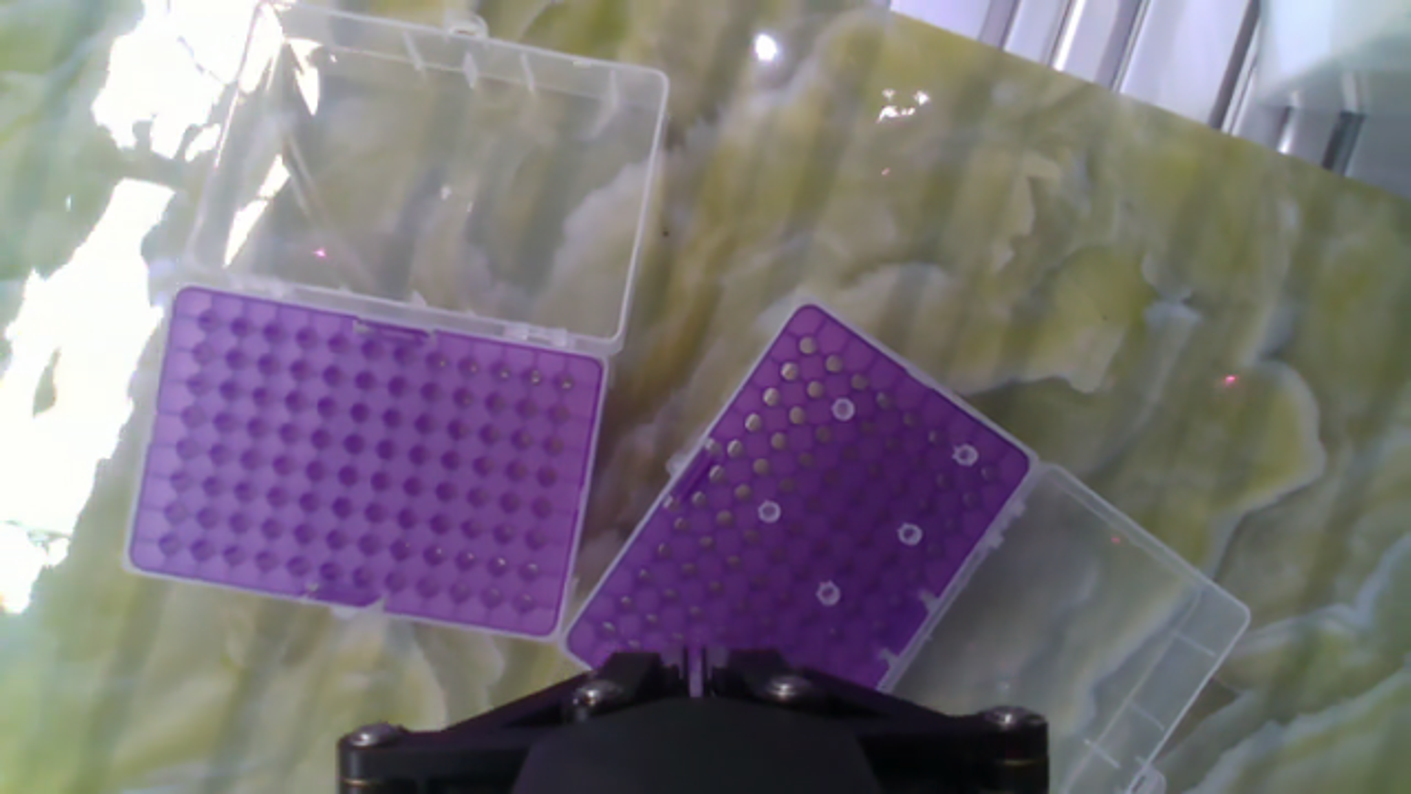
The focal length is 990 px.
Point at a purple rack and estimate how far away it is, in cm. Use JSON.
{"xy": [369, 448], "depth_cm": 27.6}
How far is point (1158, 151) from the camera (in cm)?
32.4
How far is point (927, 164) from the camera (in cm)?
32.3
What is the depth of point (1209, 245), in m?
0.325
